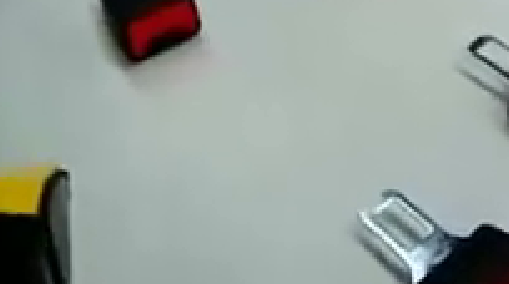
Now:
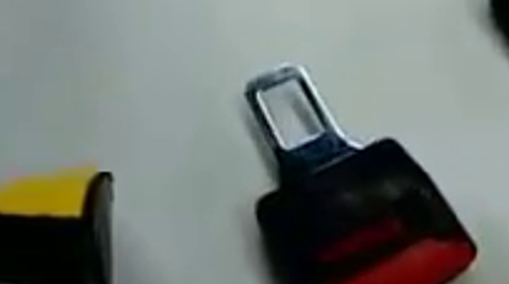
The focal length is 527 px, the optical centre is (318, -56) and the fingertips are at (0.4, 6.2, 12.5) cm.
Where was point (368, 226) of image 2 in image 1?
out of view
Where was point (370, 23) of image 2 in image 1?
[426, 149]
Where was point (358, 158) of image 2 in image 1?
[466, 244]
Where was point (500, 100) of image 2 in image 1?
out of view
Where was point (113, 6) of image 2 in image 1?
[203, 167]
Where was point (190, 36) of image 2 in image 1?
[287, 183]
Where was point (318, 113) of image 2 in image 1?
[422, 218]
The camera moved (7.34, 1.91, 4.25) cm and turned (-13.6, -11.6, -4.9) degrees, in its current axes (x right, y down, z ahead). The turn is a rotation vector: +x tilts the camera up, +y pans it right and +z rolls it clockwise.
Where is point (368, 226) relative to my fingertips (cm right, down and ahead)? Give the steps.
Same point in image 1: out of view, so can't triangulate
Depth ≈ 11.7 cm
Right of the camera ≈ 1.2 cm
Down from the camera ≈ 7.0 cm
Offset = (right, down, depth) − fingertips = (1.2, 7.0, 11.7) − (0.4, 6.2, 12.5) = (0.8, 0.8, -0.8) cm
Between the fingers? yes
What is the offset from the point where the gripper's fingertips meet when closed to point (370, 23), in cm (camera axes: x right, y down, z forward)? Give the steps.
Same point in image 1: (426, 149)
Lens distortion: large, but it mostly cancels out here
Without the rotation = (426, 149) rotated by (13.6, 11.6, 4.9) degrees = (520, 35)
Shift in x = 520 − 370 = 150 px
Pixels from centre = 520 − 318 = 202 px
Depth = (focal length × move right − pixels from centre × move ahead) ÷ shift = (527 × 7.34 − 202 × 4.25) ÷ 150 = (3868.18 − 858.5) ÷ 150 = 3009.68 ÷ 150 = 20.1 cm
Right of the camera = (x − centre x) × depth ÷ focal length = (370 − 318) × 20.1 ÷ 527 = 2.0 cm
Down from the camera = (y − centre y) × depth ÷ focal length = (23 − (-56)) × 20.1 ÷ 527 = 3.0 cm
Offset = (right, down, depth) − fingertips = (2.0, 3.0, 20.1) − (0.4, 6.2, 12.5) = (1.6, -3.2, 7.6) cm
Between the fingers? no
